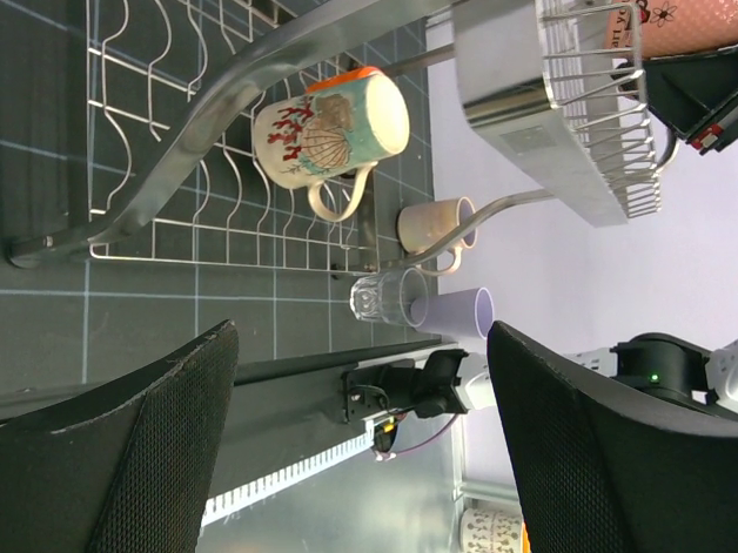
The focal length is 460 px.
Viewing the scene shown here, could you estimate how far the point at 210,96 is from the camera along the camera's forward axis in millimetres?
210

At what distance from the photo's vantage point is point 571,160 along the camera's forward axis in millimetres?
218

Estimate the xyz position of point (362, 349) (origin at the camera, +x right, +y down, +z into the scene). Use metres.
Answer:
(-0.010, 0.110, 0.696)

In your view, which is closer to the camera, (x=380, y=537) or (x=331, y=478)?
(x=331, y=478)

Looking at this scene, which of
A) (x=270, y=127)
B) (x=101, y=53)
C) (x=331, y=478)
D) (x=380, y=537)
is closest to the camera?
(x=101, y=53)

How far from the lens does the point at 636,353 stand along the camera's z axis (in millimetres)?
508

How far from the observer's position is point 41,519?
6.2 cm

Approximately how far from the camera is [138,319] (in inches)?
16.15

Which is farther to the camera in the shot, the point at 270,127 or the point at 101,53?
the point at 270,127

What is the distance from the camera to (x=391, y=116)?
433 millimetres

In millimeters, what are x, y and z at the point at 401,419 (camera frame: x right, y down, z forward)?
(54, 238, 764)

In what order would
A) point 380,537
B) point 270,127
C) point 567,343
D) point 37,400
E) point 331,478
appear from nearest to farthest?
point 37,400 < point 270,127 < point 331,478 < point 380,537 < point 567,343

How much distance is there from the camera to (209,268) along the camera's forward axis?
1.570ft

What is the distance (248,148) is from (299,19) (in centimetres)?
36.8

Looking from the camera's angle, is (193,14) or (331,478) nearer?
(193,14)

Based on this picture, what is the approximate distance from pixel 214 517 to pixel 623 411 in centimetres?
47.7

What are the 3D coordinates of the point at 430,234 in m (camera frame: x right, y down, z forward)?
(0.103, -0.071, 0.772)

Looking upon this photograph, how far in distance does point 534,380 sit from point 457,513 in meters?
0.940

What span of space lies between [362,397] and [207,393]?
0.562m

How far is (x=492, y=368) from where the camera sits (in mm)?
145

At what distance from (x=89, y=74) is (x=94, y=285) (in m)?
0.180

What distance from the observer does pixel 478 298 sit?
2.665 ft

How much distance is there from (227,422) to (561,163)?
406 millimetres
